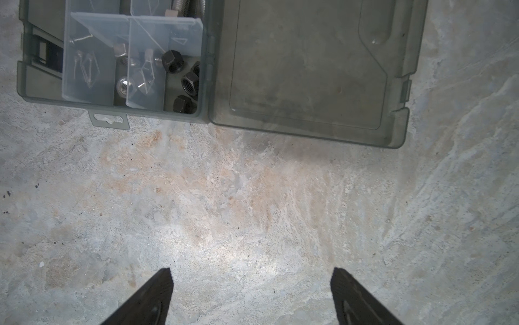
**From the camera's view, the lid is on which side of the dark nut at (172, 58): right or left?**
right

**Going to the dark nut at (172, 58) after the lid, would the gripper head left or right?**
left

